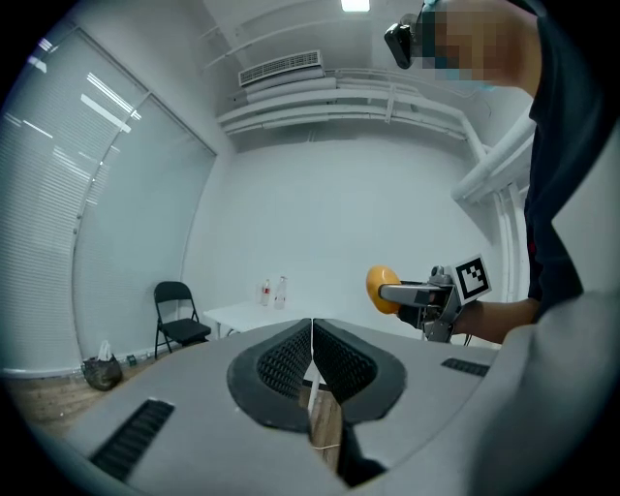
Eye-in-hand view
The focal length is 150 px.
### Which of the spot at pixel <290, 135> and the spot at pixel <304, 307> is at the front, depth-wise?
The spot at pixel <304, 307> is closer.

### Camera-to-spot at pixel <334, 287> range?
124 cm from the camera.

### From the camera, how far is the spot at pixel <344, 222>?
Roughly 134 cm from the viewpoint.

